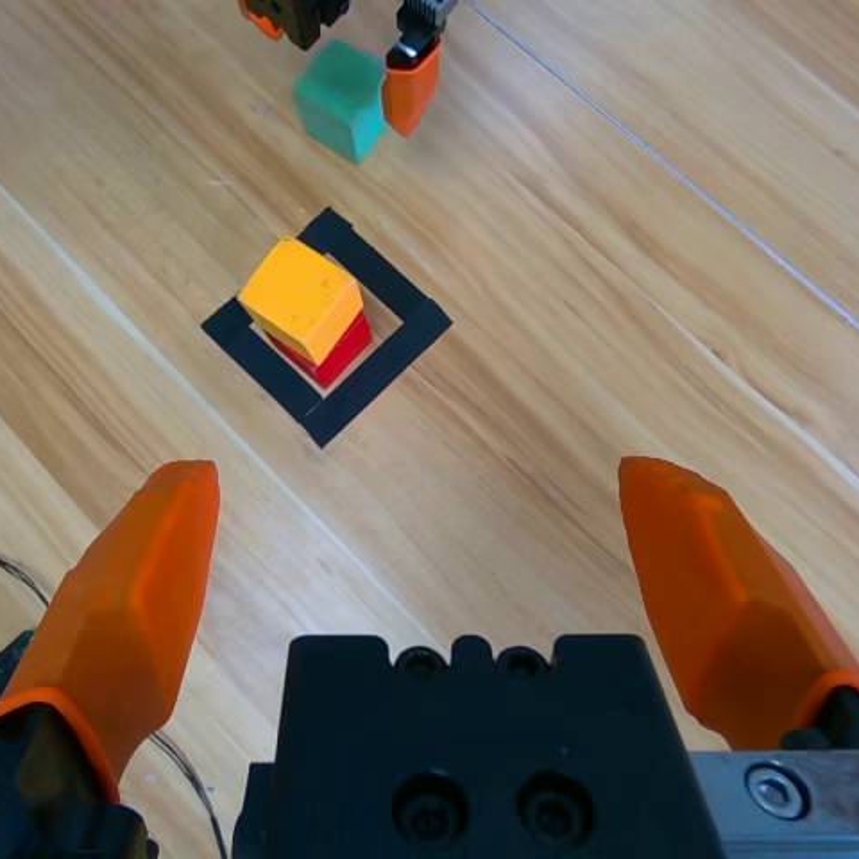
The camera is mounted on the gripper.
I need to know which is nearer the camera, the green cube seen at x=339, y=90 or the yellow cube seen at x=303, y=299. Reply in plain English. -> The yellow cube is in front.
The yellow cube seen at x=303, y=299 width in centimetres? Reply in plain English. -> 4.8 cm
